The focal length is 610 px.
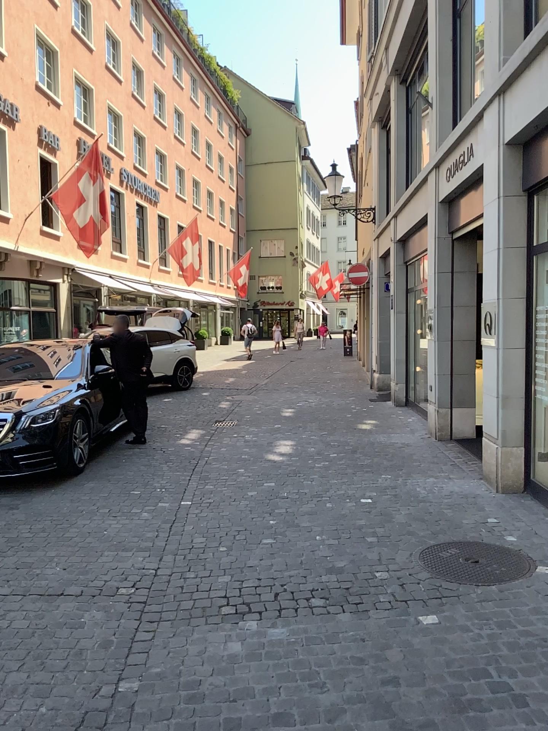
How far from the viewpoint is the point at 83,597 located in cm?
357

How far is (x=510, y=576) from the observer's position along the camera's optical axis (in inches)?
145

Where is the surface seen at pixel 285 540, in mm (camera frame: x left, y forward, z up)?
(-74, 4414, -1278)

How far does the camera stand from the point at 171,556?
414cm

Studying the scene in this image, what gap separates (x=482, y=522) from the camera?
15.2ft

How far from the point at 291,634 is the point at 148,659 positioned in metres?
0.71

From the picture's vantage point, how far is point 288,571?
3.88 m

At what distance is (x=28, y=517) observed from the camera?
4.91 metres

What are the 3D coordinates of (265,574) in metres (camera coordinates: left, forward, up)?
(0.06, 3.84, -1.33)

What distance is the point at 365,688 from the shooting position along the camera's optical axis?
2.63 metres

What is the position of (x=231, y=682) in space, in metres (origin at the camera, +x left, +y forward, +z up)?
(0.20, 2.71, -1.42)

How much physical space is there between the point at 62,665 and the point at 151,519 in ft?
6.59

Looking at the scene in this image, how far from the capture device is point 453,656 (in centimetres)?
285

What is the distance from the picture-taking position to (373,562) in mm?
3982
